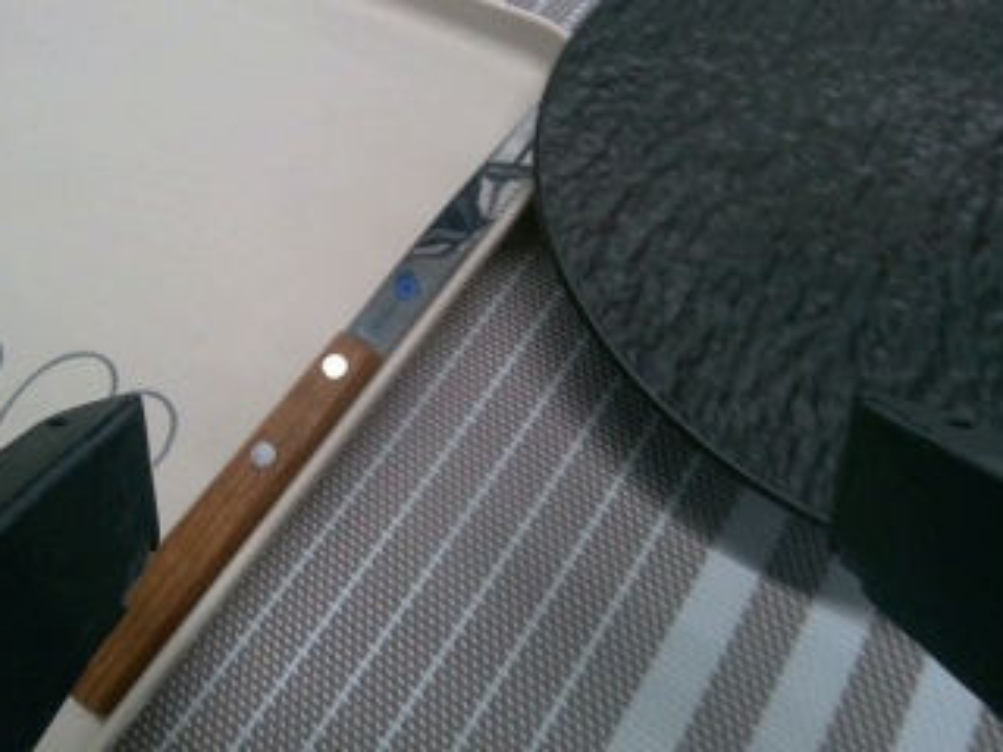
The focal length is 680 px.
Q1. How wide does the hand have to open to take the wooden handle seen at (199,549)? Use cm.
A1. About 1.5 centimetres

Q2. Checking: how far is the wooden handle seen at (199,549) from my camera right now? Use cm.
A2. About 14.7 centimetres

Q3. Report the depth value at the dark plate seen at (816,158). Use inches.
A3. About 7.3 inches

